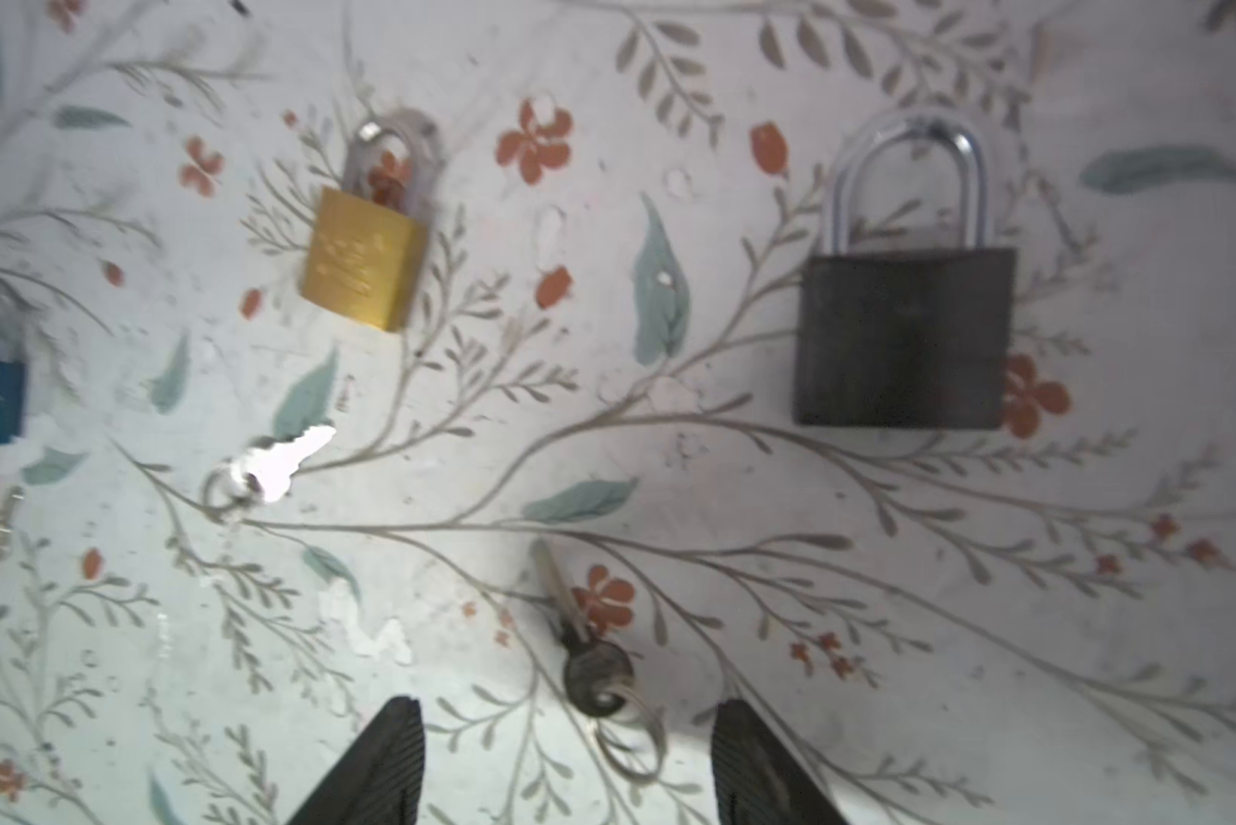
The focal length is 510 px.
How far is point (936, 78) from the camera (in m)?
0.090
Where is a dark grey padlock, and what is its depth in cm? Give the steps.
Position in the image: (901, 315)
Edge pixels: (895, 426), (924, 110)
Size in the image = sqrt((924 - 895)^2 + (426 - 110)^2) = 317 px
Real size: about 5.4 cm
Distance = focal length * real size / size in the image = 510 * 5.4 / 317 = 8.7 cm
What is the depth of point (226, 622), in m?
0.147
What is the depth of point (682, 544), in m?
0.110
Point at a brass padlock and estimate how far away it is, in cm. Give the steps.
Position in the image: (369, 239)
Edge pixels: (350, 317), (400, 111)
Size in the image = sqrt((400 - 350)^2 + (317 - 111)^2) = 212 px
Real size: about 4.7 cm
Distance = focal length * real size / size in the image = 510 * 4.7 / 212 = 11.3 cm
